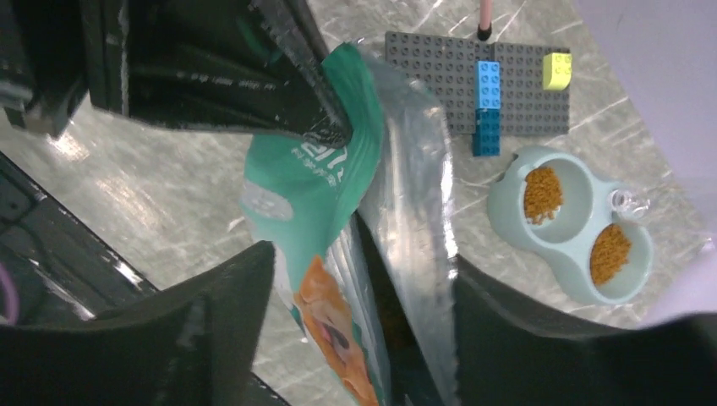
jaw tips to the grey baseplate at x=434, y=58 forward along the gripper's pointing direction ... 375mm.
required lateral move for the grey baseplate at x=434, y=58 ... Right.
